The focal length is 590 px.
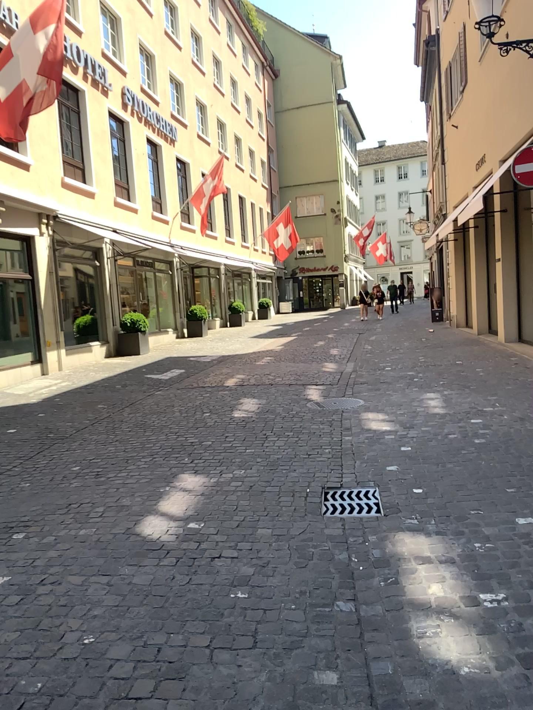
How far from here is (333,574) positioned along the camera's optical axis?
2.84 m

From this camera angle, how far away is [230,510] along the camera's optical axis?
3.75 metres

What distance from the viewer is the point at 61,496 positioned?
4168mm

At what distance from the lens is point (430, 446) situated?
4.87 m

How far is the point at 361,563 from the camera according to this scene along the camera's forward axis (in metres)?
2.94

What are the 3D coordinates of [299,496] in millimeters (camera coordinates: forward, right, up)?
(3967, 216, -961)

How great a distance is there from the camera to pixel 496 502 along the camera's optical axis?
3.60 m

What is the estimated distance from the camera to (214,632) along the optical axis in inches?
93.1

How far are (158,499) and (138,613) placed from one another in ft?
4.88

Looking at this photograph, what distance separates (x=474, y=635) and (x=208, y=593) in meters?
1.14

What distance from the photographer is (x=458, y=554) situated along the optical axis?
2.94 metres

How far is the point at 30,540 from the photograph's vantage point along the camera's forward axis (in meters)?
3.42

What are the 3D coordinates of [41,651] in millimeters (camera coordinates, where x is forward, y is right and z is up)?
(2281, -869, -1151)

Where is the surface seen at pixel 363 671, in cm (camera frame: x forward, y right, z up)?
(209, 34, -113)

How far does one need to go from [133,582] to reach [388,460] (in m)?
2.42
